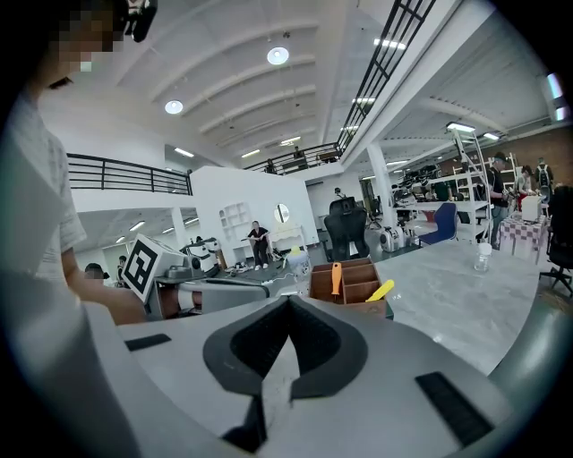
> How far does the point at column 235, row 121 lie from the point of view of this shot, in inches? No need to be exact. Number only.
196
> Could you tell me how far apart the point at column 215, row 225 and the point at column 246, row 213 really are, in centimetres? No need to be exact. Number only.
124
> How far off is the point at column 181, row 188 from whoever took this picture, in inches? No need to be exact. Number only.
165
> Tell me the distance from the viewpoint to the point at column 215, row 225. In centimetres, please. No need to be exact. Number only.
422
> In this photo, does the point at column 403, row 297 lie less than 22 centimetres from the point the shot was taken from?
no
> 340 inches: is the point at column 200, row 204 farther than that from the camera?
no
